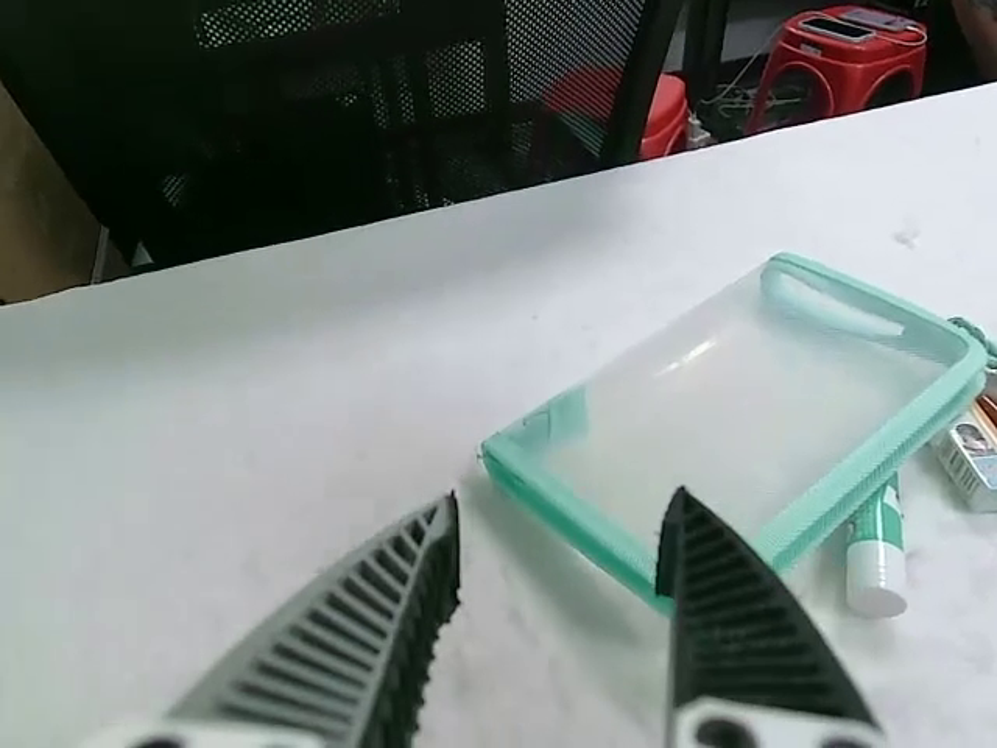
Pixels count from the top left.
The camera sees the glue stick at a depth of 0.266 m.
The red stool at (x=860, y=81) and the glue stick at (x=874, y=561) sit about 1.348 m from each other.
Measured end to end, the glue stick is approximately 0.047 m.
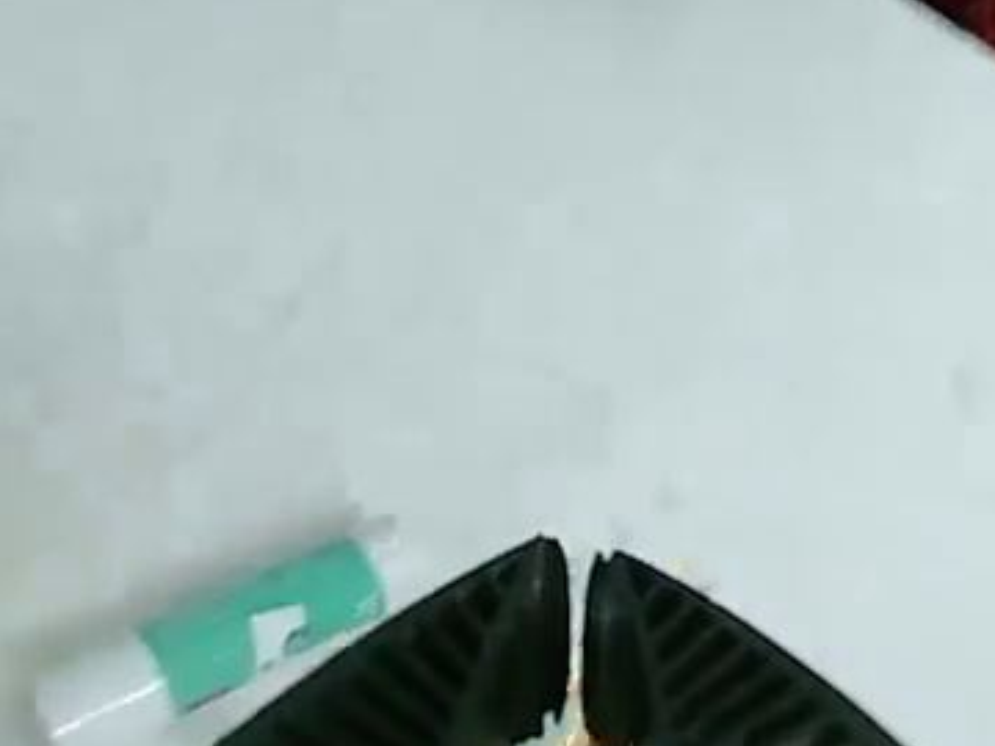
The camera sees the green-and-white glue stick at (x=128, y=686) at a depth of 0.245 m.
